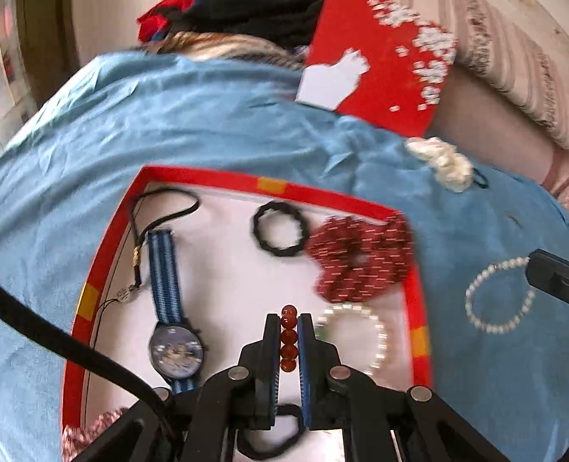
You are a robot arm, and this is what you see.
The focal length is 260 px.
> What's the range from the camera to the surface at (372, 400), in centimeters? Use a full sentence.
The surface at (372, 400) has a depth from the camera of 6.0 cm.
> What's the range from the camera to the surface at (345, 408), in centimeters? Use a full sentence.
The surface at (345, 408) has a depth from the camera of 6.4 cm.
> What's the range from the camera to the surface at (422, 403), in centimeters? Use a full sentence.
The surface at (422, 403) has a depth from the camera of 5.6 cm.
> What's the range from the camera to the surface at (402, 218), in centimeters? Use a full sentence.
The surface at (402, 218) has a depth from the camera of 20.4 cm.
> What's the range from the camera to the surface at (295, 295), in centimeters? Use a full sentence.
The surface at (295, 295) has a depth from the camera of 19.9 cm.
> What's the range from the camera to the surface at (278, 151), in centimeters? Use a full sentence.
The surface at (278, 151) has a depth from the camera of 29.9 cm.
